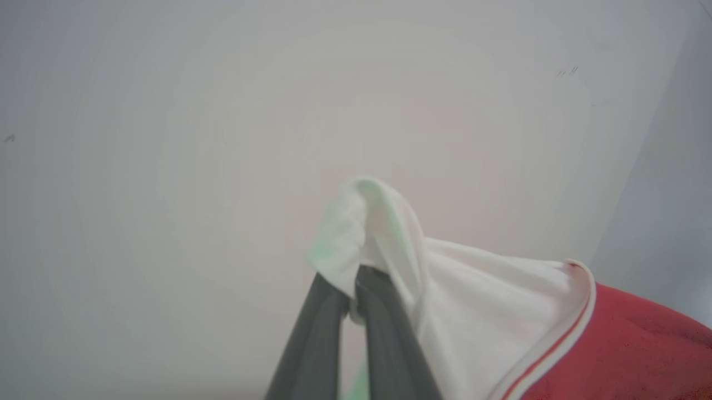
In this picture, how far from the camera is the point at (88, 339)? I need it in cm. 32.2 cm
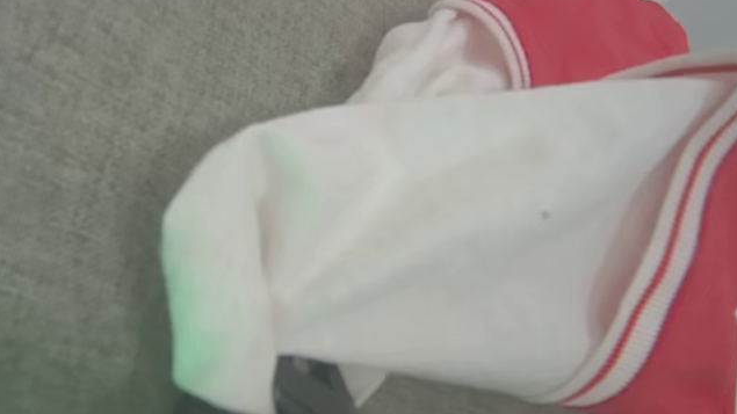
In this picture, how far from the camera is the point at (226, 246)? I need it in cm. 7.4 cm
